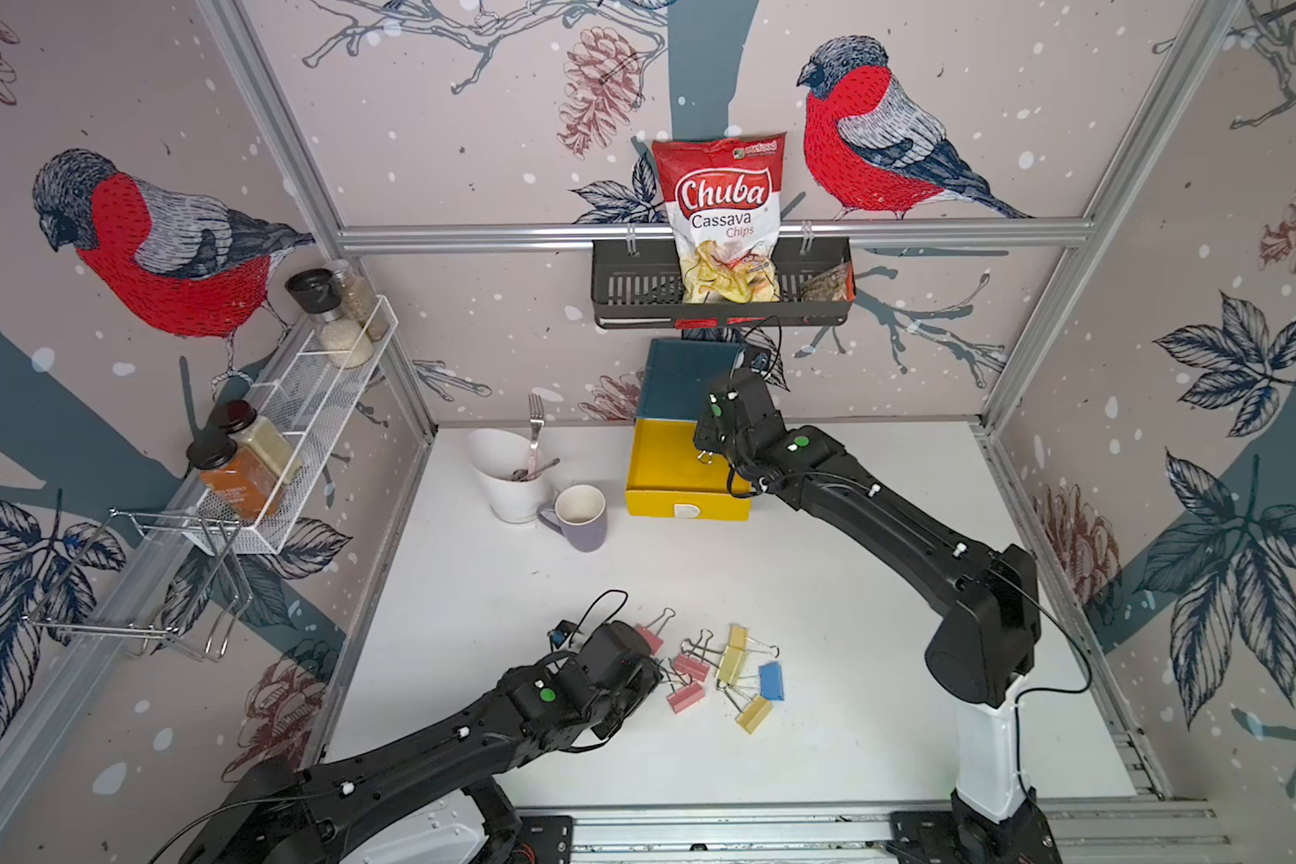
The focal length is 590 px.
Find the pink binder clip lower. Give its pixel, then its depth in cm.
(678, 699), 86.1 cm
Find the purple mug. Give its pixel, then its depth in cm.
(580, 511), 101.5 cm
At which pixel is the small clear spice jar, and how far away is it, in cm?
(362, 306), 87.4 cm
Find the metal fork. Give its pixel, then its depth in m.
(536, 405), 1.040 m
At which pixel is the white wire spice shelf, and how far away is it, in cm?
(317, 375), 86.5 cm
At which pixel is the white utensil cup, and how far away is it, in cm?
(501, 459), 105.3 cm
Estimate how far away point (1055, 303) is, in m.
1.035
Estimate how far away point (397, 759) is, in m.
0.497
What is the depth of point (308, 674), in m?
0.897
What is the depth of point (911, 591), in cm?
55.9
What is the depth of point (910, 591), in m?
0.559
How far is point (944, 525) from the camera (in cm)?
55.2
